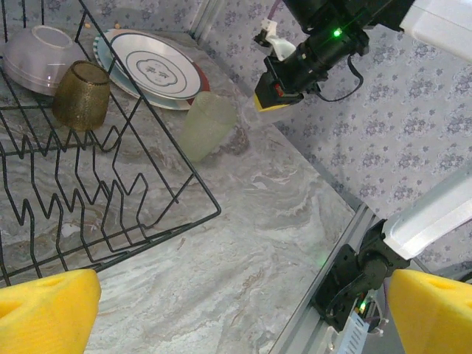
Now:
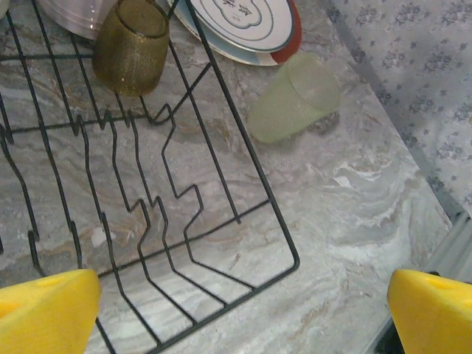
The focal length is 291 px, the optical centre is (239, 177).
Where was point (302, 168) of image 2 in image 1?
[225, 177]
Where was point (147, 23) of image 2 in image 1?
[94, 77]
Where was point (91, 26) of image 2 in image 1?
[50, 85]
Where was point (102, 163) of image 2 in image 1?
[64, 179]
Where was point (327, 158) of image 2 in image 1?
[244, 170]
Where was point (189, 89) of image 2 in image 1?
[128, 119]
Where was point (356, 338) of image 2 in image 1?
[292, 296]
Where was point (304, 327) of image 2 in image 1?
[246, 289]
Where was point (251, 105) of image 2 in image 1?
[178, 137]
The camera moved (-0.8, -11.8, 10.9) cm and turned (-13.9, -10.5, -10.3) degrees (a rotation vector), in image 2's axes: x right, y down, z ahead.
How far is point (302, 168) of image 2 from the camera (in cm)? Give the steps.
In image 1: (225, 177)
Lens distortion: small
Without the rotation = (225, 177) rotated by (13.9, 10.5, 10.3) degrees = (286, 107)
Disparity in y = 107 − 168 = -61 px
Pixels from centre = 107 − 177 = -70 px
Depth = (focal length × move down − pixels from centre × move ahead) ÷ disparity = (291 × (-11.8) − (-70) × 10.9) ÷ (-61) = (-3433.8 − (-763)) ÷ (-61) = -2670.8 ÷ (-61) = 43.8 cm
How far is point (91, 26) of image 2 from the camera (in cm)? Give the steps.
In image 1: (50, 85)
Lens distortion: small
Without the rotation = (50, 85) rotated by (13.9, 10.5, 10.3) degrees = (126, -17)
Disparity in y = -17 − 26 = -43 px
Pixels from centre = -17 − 177 = -194 px
Depth = (focal length × move down − pixels from centre × move ahead) ÷ disparity = (291 × (-11.8) − (-194) × 10.9) ÷ (-43) = (-3433.8 − (-2114.6)) ÷ (-43) = -1319.2 ÷ (-43) = 30.7 cm
